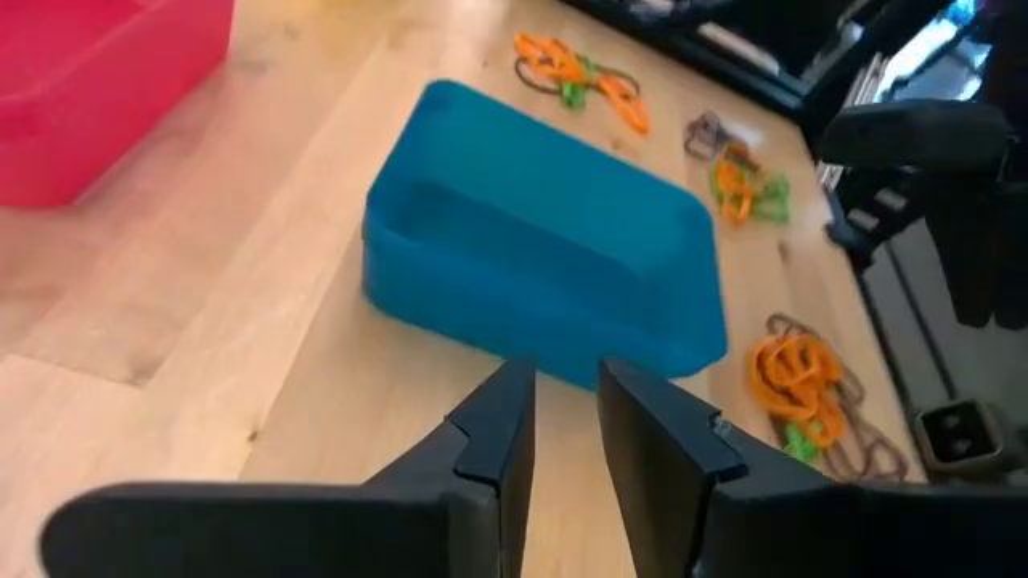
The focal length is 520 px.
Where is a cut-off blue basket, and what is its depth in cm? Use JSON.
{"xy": [540, 256], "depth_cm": 33.4}
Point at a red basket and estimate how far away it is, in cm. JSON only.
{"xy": [105, 58], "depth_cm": 21.2}
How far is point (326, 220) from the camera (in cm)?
28.6
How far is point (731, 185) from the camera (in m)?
0.474
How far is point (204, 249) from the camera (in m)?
0.249
